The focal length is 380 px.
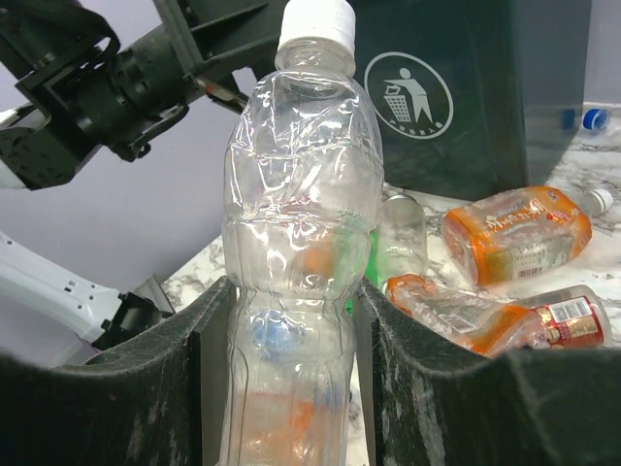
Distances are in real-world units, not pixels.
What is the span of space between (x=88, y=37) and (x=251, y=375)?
0.280 m

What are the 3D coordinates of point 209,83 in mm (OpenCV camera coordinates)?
(-65, -95, 236)

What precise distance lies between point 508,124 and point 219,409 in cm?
45.2

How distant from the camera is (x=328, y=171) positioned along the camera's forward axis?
125 mm

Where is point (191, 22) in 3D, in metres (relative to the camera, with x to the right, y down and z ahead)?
(-0.073, -0.127, 0.224)

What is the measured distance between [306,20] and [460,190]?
0.494 meters

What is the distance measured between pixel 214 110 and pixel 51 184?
51.4 centimetres

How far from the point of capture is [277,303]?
12.0 cm

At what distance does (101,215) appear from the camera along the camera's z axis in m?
0.744

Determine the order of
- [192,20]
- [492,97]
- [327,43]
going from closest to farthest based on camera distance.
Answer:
[327,43], [192,20], [492,97]

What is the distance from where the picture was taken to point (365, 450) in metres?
0.397

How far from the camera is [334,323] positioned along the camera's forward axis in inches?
4.83

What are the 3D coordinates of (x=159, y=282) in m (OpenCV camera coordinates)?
(-0.338, 0.101, 0.833)

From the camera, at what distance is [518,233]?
17.50 inches

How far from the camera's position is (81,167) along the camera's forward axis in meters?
0.329

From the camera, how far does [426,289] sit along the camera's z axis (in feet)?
1.442

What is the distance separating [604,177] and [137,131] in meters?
0.574

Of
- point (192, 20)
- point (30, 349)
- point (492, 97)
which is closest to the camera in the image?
point (192, 20)

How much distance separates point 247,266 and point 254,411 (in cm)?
4.4

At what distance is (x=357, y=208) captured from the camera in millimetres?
127

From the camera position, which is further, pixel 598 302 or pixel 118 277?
pixel 118 277

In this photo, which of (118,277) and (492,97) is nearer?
(492,97)

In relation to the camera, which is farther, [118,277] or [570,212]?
[118,277]
